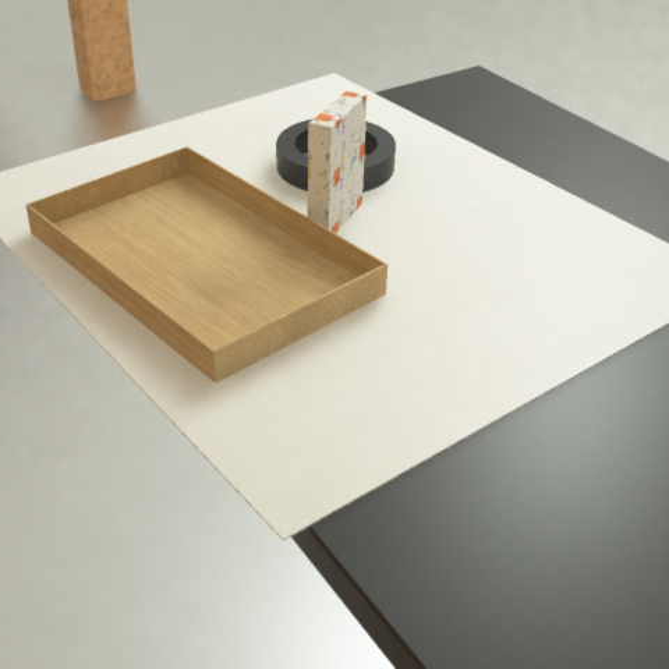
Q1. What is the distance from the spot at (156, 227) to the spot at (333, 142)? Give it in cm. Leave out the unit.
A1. 17.0

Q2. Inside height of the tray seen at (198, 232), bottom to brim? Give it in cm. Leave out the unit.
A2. 2.6

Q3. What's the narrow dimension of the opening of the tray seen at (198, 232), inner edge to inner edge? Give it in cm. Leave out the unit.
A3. 15.9

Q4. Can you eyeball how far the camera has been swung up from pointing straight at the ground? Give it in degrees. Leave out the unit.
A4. 53

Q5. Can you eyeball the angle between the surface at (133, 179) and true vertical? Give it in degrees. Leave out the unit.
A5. 0

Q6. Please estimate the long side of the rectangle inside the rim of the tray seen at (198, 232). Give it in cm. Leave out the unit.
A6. 25.3

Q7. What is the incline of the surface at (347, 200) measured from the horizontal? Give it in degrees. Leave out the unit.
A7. 90

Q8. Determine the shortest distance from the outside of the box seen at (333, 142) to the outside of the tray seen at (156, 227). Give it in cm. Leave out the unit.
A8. 1.0

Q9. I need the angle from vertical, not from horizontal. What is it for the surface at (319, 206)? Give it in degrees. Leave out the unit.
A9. 0

